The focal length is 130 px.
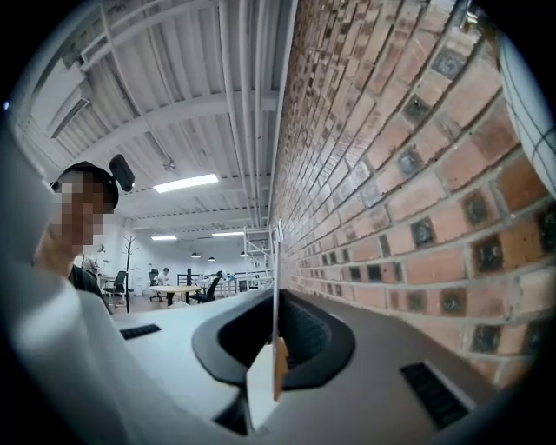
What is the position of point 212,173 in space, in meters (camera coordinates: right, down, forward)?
(-0.984, -0.721, 1.775)

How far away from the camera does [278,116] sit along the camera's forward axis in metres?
1.188

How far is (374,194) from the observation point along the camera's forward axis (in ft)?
0.845

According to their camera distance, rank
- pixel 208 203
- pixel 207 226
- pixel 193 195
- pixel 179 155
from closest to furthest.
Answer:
1. pixel 179 155
2. pixel 193 195
3. pixel 208 203
4. pixel 207 226

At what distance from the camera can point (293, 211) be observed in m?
1.002

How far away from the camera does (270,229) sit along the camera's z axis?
292.7 cm

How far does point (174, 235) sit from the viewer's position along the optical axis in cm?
438.0

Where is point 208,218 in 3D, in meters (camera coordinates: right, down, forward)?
(-2.260, -0.096, 3.927)

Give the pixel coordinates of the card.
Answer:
(275,287)

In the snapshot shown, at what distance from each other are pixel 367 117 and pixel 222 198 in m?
3.642

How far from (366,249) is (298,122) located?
772 millimetres

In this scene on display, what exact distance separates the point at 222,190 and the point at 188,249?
356.2cm

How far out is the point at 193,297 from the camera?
2.635m

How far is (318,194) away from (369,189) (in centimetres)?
29.0

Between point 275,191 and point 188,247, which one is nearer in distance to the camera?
point 275,191

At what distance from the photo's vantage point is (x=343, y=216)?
0.392 meters

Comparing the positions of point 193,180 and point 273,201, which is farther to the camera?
point 273,201

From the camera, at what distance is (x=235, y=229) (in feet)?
15.079
